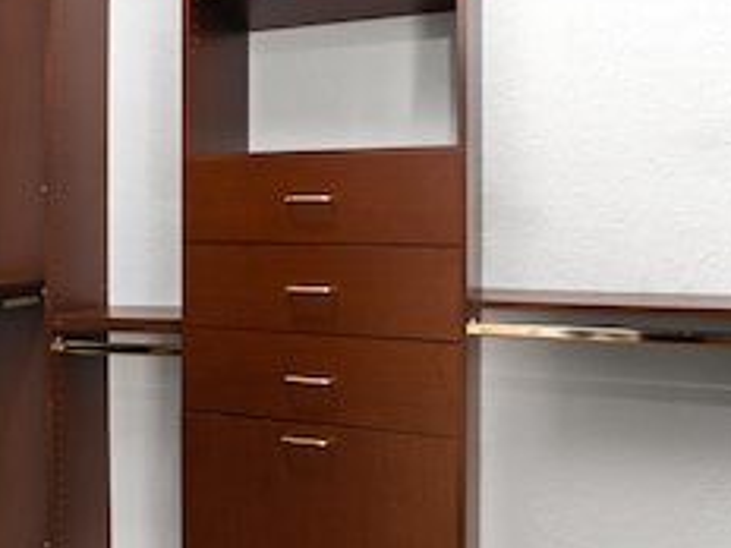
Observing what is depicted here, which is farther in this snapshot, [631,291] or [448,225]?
[631,291]

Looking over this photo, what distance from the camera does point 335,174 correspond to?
167 centimetres

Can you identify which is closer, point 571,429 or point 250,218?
point 250,218

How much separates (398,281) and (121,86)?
107 cm

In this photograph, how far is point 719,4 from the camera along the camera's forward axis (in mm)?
1905

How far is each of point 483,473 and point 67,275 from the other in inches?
44.3

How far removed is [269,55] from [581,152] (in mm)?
777

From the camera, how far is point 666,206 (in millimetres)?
1958

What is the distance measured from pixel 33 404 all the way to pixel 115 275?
45 centimetres

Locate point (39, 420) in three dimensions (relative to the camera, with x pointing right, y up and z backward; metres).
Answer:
(-0.95, -0.43, -2.29)

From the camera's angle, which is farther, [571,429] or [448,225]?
[571,429]

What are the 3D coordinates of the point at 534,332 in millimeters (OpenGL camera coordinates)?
(313, -111, -1774)

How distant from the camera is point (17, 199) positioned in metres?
2.24

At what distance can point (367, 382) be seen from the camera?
66.6 inches

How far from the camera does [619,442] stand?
2.01 m

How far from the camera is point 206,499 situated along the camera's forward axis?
178cm

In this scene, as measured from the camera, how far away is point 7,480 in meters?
2.33

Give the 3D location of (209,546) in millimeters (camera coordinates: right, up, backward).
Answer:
(-350, -584, -1790)

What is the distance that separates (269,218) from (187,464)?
57 cm

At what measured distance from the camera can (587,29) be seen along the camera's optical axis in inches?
77.1

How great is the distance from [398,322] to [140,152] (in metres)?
0.97
